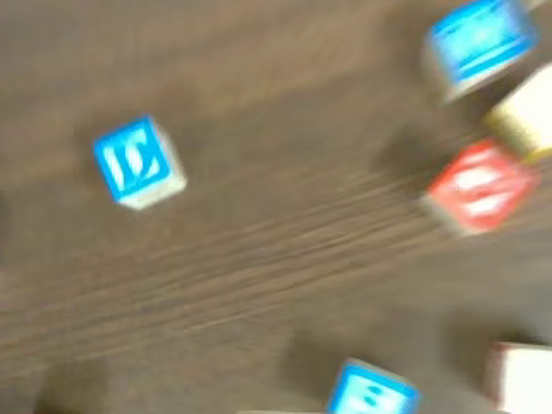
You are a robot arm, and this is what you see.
Which side of the red-edged cube at (478, 191) is the midpoint between the red-edged cube at (478, 191) and the blue-sided cube at (372, 392), left or right?
1. right
2. left

2

In the camera image, the blue-sided cube at (372, 392) is absent from which side of the red-edged cube at (478, 191): left or right?
1. right
2. left

1

